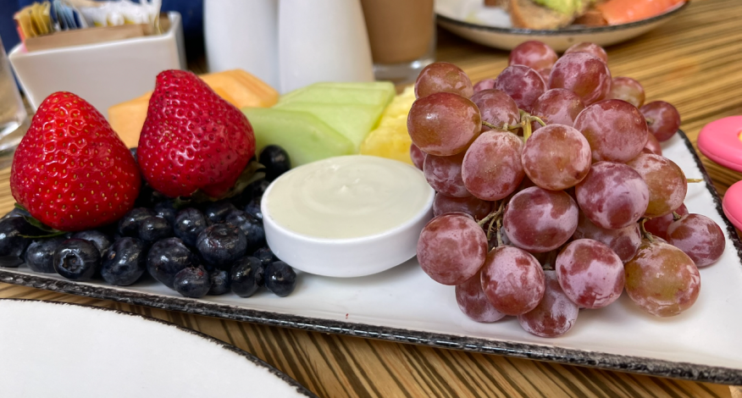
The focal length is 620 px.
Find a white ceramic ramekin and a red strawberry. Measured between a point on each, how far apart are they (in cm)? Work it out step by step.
White ceramic ramekin: pixel (346, 248), depth ≈ 22.7 cm
Red strawberry: pixel (73, 168), depth ≈ 24.2 cm
Gap in the image plane ≈ 11.1 cm
Depth gap = 24.2 − 22.7 = 1.5 cm
Total distance = √(gap in the image plane² + depth gap²) = √(11.1² + 1.5²) = 11.2 cm
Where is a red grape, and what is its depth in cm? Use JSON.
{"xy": [612, 195], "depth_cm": 18.6}
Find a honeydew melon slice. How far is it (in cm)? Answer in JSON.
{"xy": [343, 93], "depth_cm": 32.1}
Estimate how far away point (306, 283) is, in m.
0.239
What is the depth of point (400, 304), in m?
0.224
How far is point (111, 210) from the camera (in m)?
0.253
